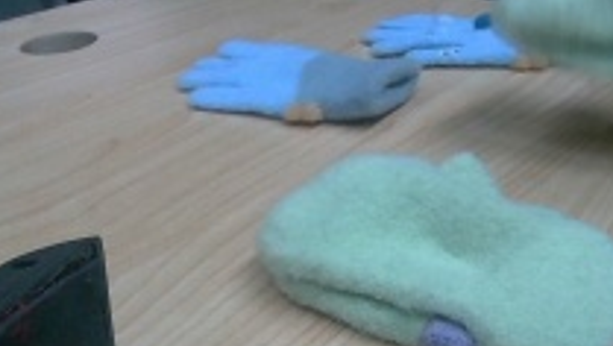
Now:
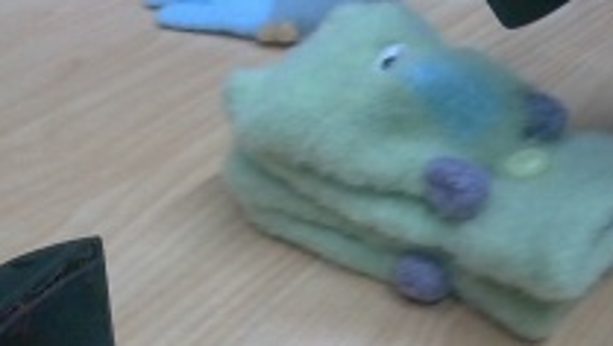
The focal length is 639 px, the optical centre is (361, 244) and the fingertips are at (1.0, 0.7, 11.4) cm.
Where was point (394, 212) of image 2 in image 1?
[419, 281]
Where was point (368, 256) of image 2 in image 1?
[396, 325]
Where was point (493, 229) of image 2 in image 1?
[513, 299]
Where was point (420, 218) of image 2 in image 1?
[444, 287]
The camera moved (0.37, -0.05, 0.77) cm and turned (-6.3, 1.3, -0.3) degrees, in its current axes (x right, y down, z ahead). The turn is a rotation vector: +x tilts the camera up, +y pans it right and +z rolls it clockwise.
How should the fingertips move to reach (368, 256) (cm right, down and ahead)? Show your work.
In image 1: (396, 325)
Lens distortion: small
Without the rotation = (396, 325) rotated by (6.3, -1.3, 0.3) degrees = (381, 254)
Shift in x = 381 - 368 = 13 px
Pixels from centre = 381 - 361 = 20 px
Depth = (focal length × move right - pixels from centre × move ahead) / shift = (639 × 0.37 - 20 × 0.77) / 13 = (236.43 - 15.4) / 13 = 221.03 / 13 = 17.0 cm
Right of the camera = (x - centre x) × depth / focal length = (368 - 361) × 17.0 / 639 = 0.2 cm
Down from the camera = (y - centre y) × depth / focal length = (256 - 244) × 17.0 / 639 = 0.3 cm
From the fingertips = (right, down, depth) - fingertips = (0.2, 0.3, 17.0) - (1.0, 0.7, 11.4) = (-0.8, -0.4, 5.6) cm
Between the fingers? no
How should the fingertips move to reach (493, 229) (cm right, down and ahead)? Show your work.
In image 1: (513, 299)
Lens distortion: small
Without the rotation = (513, 299) rotated by (6.3, -1.3, 0.3) degrees = (497, 229)
Shift in x = 497 - 493 = 4 px, too small to triangulate
Depth ≈ 15.4 cm
Right of the camera = (x - centre x) × depth / focal length = (493 - 361) × 15.4 / 639 = 3.2 cm
Down from the camera = (y - centre y) × depth / focal length = (229 - 244) × 15.4 / 639 = -0.4 cm
From the fingertips = (right, down, depth) - fingertips = (3.2, -0.4, 15.4) - (1.0, 0.7, 11.4) = (2.2, -1.1, 4.0) cm
Between the fingers? no
